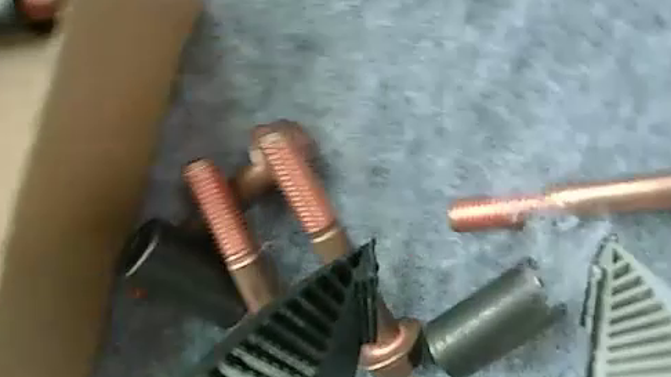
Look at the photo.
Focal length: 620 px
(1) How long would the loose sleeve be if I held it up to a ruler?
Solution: 35 mm.
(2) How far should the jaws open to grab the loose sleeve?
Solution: 17 mm.
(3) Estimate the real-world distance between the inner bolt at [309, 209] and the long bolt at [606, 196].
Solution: 75 mm.
